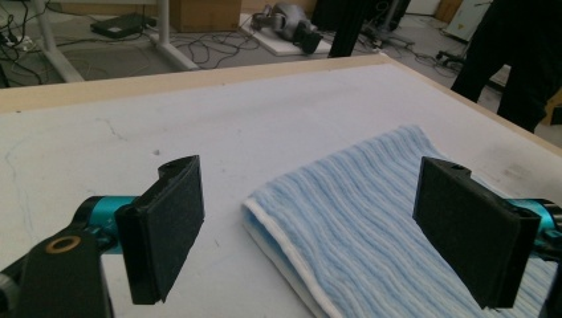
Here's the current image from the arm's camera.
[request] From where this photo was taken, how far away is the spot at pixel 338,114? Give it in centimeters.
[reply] 37.3 centimeters
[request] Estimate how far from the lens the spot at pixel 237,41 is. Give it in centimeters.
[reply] 219.3 centimeters
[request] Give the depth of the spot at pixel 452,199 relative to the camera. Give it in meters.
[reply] 0.081 meters
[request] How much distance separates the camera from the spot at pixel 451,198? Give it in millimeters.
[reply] 81 millimeters
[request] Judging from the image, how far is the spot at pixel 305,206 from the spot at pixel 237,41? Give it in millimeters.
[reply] 2199 millimeters
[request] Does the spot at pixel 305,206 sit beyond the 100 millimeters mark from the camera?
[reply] yes
